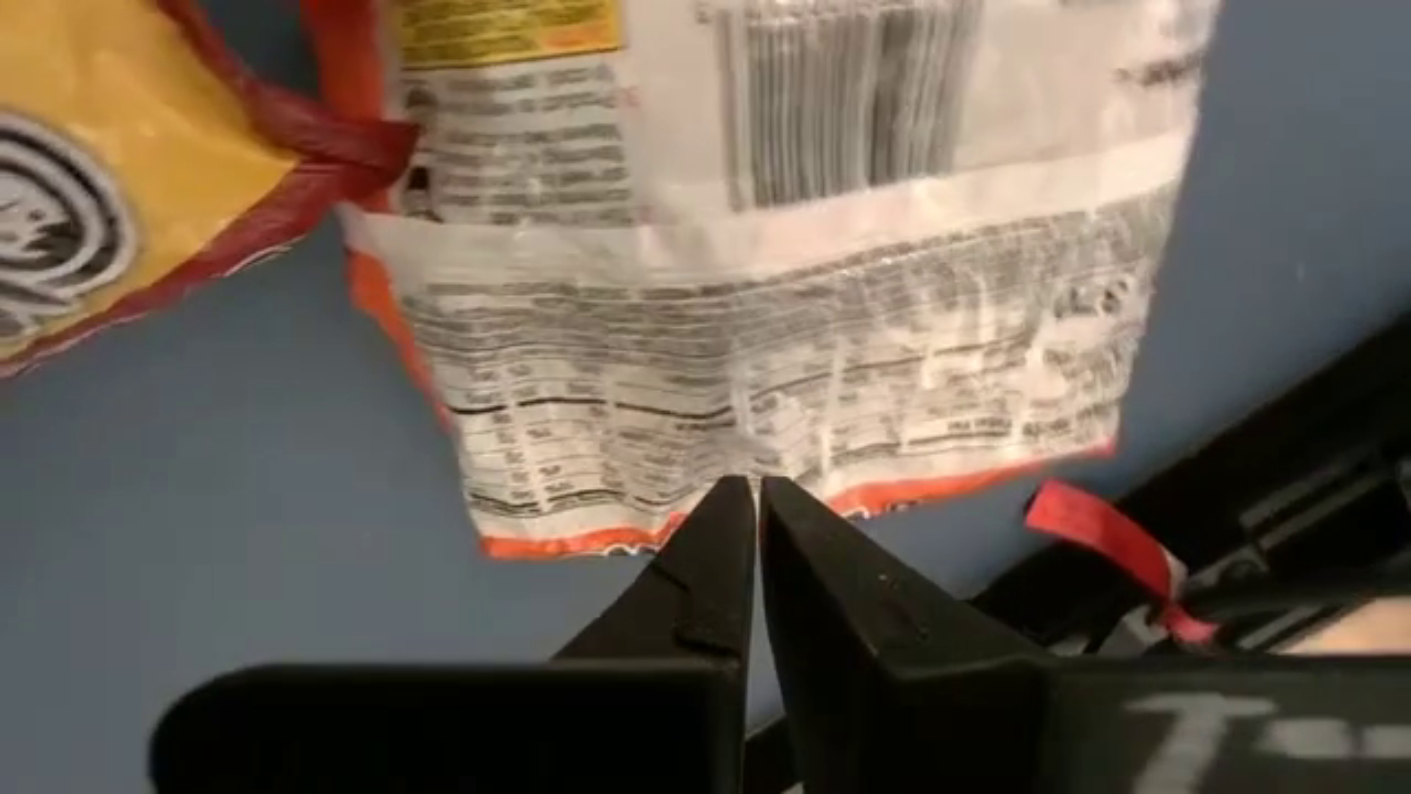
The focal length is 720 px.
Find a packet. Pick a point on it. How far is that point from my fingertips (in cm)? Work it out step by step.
Where the fingertips would meet: pixel (774, 519), depth ≈ 10.9 cm
Packet: pixel (757, 245), depth ≈ 9.4 cm
Forward = object depth - fingertip depth = 9.4 - 10.9 = -1.5 cm
Right of the fingertips ≈ -0.4 cm
Down from the fingertips ≈ -3.8 cm
Distance = √(forward² + right² + down²) = √((-1.5)² + (-0.4)² + (-3.8)²) = 4.1 cm
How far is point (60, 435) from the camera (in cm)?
14.1
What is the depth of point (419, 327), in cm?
10.5
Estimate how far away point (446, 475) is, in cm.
15.7
